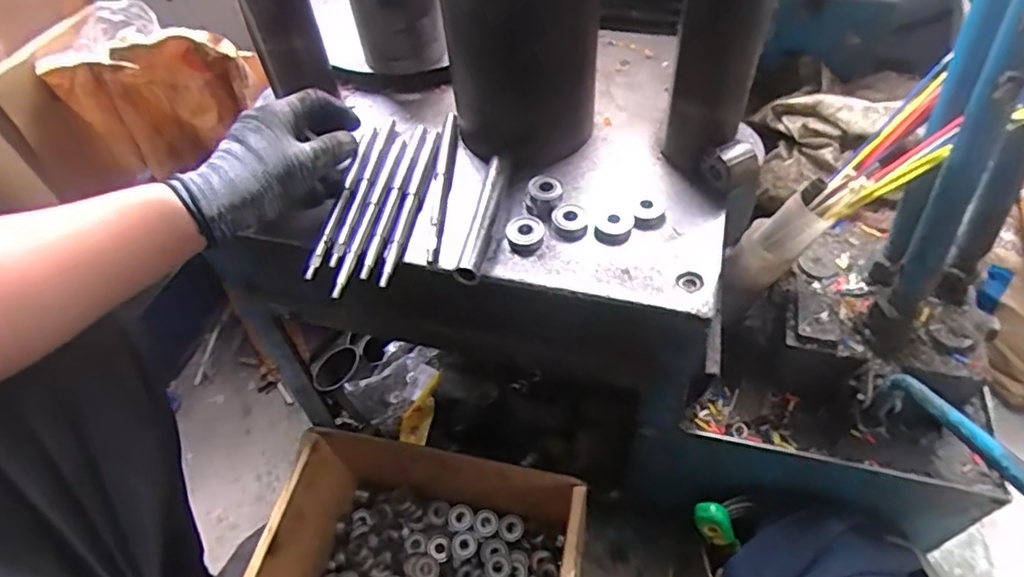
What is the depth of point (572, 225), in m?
0.510
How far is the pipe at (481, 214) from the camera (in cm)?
51.3
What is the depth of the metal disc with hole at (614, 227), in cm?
51.1
